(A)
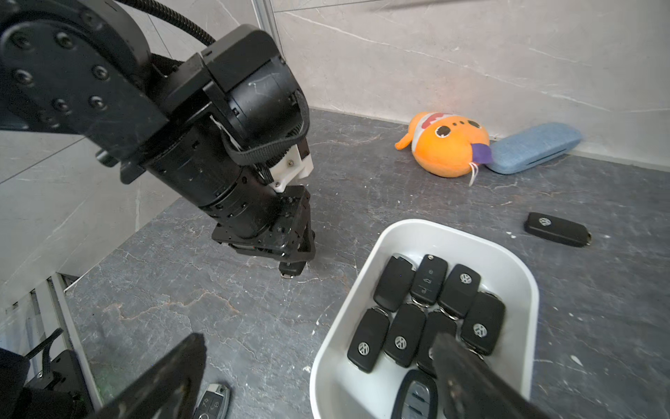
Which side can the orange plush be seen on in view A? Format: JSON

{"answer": "right"}

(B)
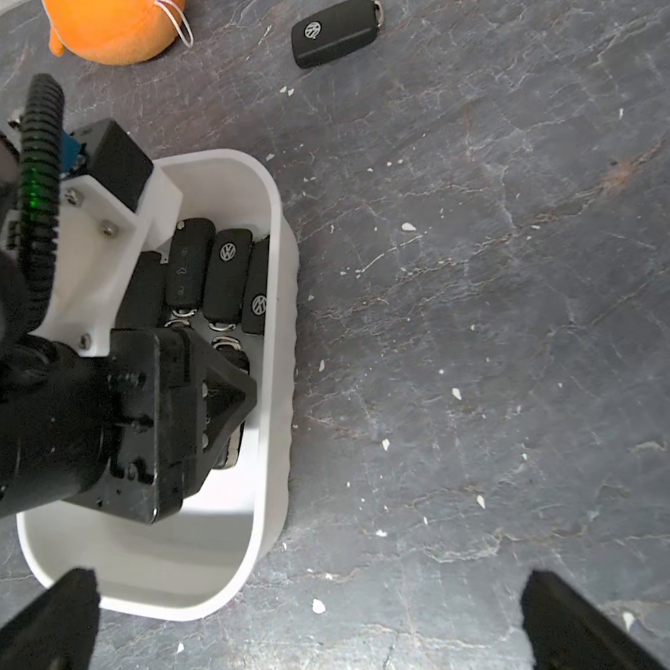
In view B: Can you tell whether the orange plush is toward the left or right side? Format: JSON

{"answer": "left"}

